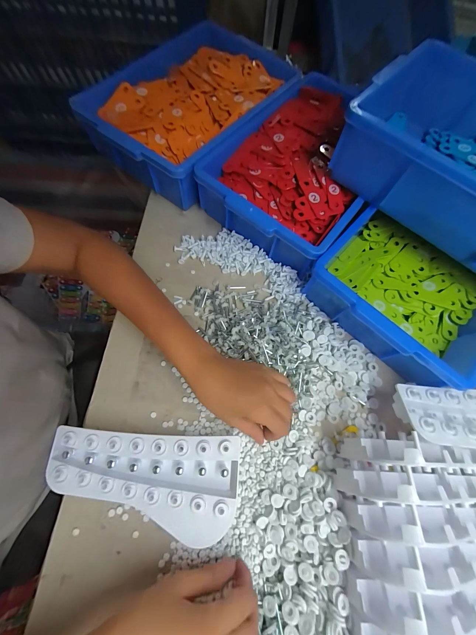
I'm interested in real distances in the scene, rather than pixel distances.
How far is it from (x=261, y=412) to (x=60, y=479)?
0.816ft

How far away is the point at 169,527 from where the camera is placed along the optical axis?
0.28 metres

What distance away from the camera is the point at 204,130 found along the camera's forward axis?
0.44 meters

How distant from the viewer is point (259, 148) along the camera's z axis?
41.7cm

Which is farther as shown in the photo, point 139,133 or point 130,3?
point 130,3

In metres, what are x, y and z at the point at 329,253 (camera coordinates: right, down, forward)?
(0.129, -0.090, 0.345)

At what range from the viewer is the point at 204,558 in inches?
11.61

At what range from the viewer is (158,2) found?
0.55m

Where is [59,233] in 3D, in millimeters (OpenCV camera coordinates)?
(-230, -109, 317)

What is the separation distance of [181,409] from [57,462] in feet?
0.50

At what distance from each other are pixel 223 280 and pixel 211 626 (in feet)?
1.31

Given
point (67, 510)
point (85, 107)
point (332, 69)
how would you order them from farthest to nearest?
point (332, 69) → point (85, 107) → point (67, 510)

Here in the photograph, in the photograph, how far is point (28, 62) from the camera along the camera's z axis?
0.71 metres

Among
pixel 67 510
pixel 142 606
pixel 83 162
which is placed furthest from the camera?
pixel 83 162

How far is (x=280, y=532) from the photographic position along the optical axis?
0.30 meters

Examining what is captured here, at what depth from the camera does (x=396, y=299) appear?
1.283 ft

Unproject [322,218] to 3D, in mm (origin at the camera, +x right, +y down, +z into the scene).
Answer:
(132, -154, 383)

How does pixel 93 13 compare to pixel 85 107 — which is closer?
pixel 85 107

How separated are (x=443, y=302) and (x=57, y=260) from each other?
560 millimetres

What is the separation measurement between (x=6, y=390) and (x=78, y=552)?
0.21 metres

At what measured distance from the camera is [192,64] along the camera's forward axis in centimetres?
46.3

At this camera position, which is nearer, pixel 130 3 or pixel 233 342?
pixel 233 342

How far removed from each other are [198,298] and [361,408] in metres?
0.30
